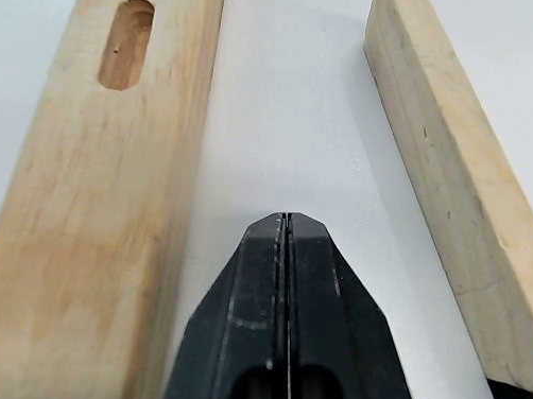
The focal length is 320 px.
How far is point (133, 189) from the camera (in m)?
0.074
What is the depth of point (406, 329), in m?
0.094
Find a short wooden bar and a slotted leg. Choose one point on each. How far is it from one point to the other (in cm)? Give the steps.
Short wooden bar: at (466, 191), depth: about 8.6 cm
Slotted leg: at (73, 211), depth: about 7.1 cm
Offset across the image: about 9.5 cm
Depth offset = 8.6 - 7.1 = 1.5 cm
Total distance = sqrt(offset across the image^2 + depth offset^2) = sqrt(9.5^2 + 1.5^2) = 9.6 cm
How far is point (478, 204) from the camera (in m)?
0.082
